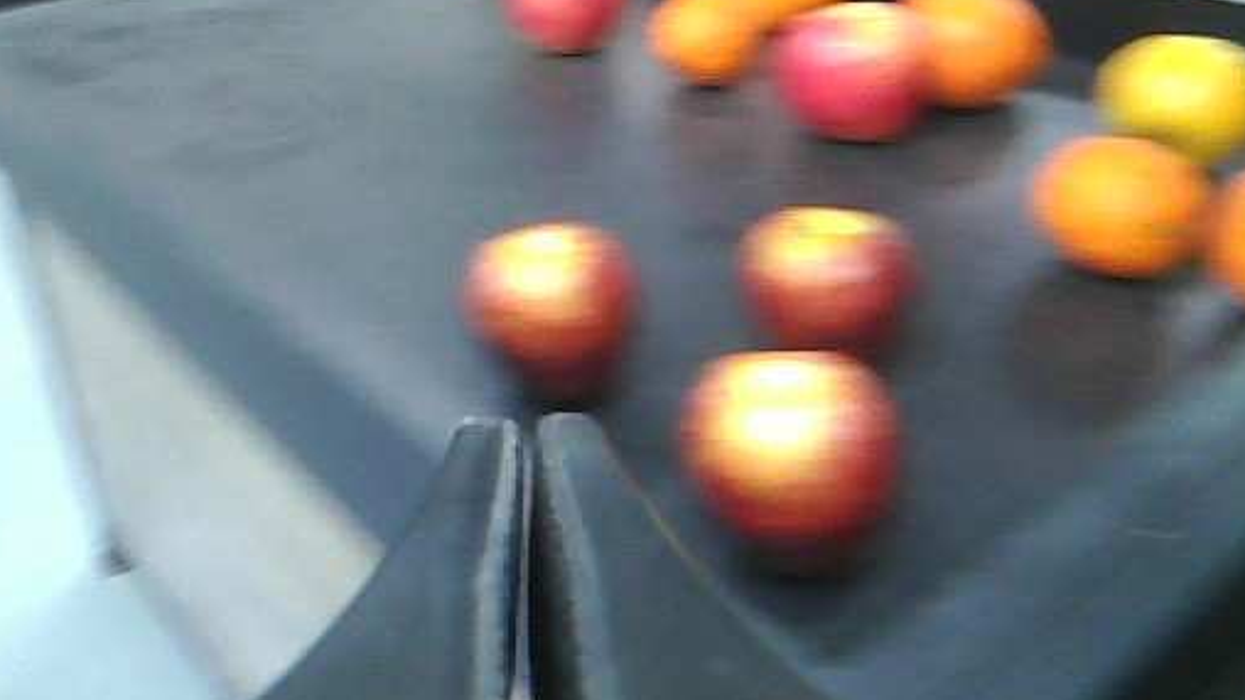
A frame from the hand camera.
Q: Measured from the camera, what are the coordinates of the red apple along x right, y down, z forward? Please use metres.
A: [0.220, -0.098, 0.792]
Q: Give the 3D coordinates of the lemon relative to the camera origin, in metres, with the axis convention x right, y down, z forward.
A: [0.403, -0.067, 0.723]
